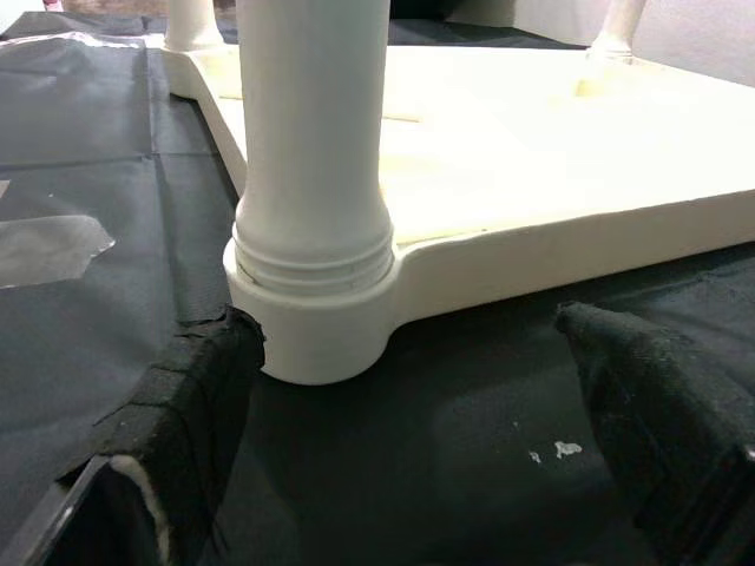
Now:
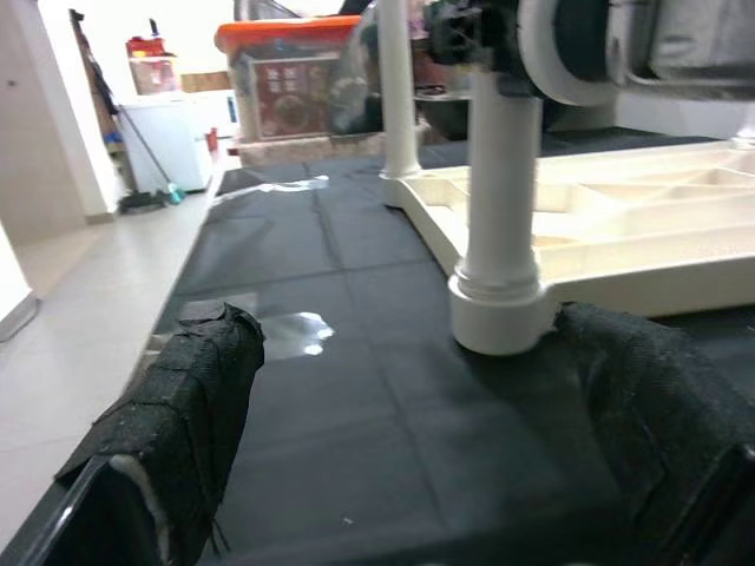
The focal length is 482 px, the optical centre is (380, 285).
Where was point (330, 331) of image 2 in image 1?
[109, 243]
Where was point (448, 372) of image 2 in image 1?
hidden
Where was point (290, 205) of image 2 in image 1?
[103, 64]
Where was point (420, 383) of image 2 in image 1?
hidden
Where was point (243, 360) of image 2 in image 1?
on the gripper
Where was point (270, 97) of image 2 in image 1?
out of view
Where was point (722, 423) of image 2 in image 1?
on the gripper
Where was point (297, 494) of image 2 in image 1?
out of view
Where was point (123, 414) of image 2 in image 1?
on the gripper
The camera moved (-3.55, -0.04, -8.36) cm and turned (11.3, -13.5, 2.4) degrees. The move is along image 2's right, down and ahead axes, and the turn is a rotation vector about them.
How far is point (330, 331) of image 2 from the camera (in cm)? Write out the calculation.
In image 1: (109, 243)
Lens distortion: small
Without the rotation = (109, 243) rotated by (-11.3, 13.5, -2.4) degrees = (243, 346)
Parallax in x = 243 - 330 = -87 px
Pixels from centre = 243 - 380 = -137 px
Depth = (focal length · move right - pixels from centre · move ahead) / parallax = (482 · (-3.55) - (-137) · (-8.36)) / (-87) = (-1711.1 - 1145.32) / (-87) = -2856.42 / (-87) = 32.8 cm
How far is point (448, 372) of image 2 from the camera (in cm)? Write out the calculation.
In image 1: hidden, so can't triangulate
Depth by eye ≈ 27.4 cm
